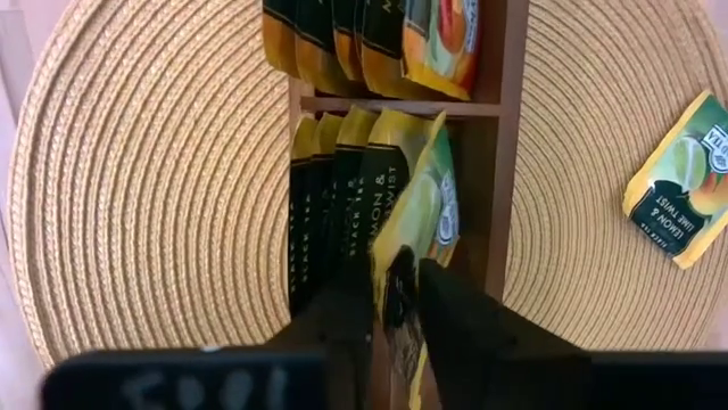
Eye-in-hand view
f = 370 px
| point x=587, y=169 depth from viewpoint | 19.0 cm |
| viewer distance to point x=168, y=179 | 15.7 cm |
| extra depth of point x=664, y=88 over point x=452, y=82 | 7.0 cm |
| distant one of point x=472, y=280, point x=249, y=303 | Point x=249, y=303 |
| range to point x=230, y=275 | 16.9 cm |
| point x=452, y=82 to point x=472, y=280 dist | 7.6 cm |
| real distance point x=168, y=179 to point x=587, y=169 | 20.2 cm |
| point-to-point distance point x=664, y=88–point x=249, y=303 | 23.6 cm |
